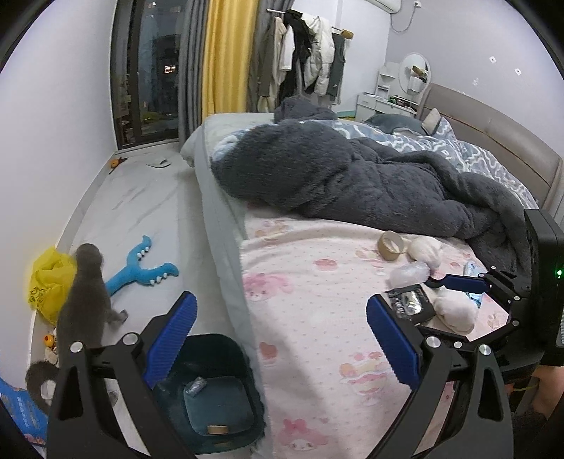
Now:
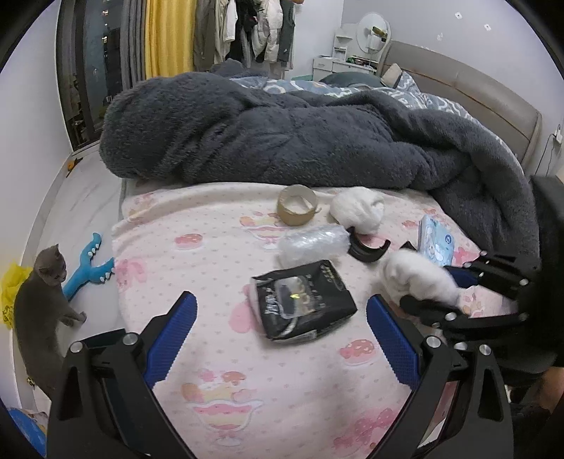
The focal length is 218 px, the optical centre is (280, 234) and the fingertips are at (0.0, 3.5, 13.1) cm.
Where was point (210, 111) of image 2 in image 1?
[337, 163]
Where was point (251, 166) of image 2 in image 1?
[359, 212]
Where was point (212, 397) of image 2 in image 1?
[363, 370]
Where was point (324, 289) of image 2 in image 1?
[420, 300]
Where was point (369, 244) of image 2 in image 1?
[433, 276]
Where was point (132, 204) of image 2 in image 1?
[259, 226]
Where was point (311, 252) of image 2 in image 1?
[412, 278]
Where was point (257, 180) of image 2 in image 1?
[361, 223]
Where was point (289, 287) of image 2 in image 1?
[408, 297]
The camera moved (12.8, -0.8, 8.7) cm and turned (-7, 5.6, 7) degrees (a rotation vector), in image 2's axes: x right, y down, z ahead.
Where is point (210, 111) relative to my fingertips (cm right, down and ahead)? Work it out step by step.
In image 1: (337, 163)
Lens distortion: too large to triangulate
Depth by eye: about 22.6 cm
Right of the camera: about -8.6 cm
Down from the camera: about -15.1 cm
From the fingertips = (right, down, depth) - fingertips = (-8.6, -15.1, 22.6) - (0.0, 3.5, 13.1) = (-8.6, -18.6, 9.5) cm
Between the fingers? no
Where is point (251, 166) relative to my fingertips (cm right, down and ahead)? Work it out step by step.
In image 1: (359, 212)
Lens distortion: too large to triangulate
Depth by eye: about 26.6 cm
Right of the camera: about -3.7 cm
Down from the camera: about -8.6 cm
From the fingertips = (right, down, depth) - fingertips = (-3.7, -8.6, 26.6) - (0.0, 3.5, 13.1) = (-3.7, -12.1, 13.5) cm
Between the fingers? no
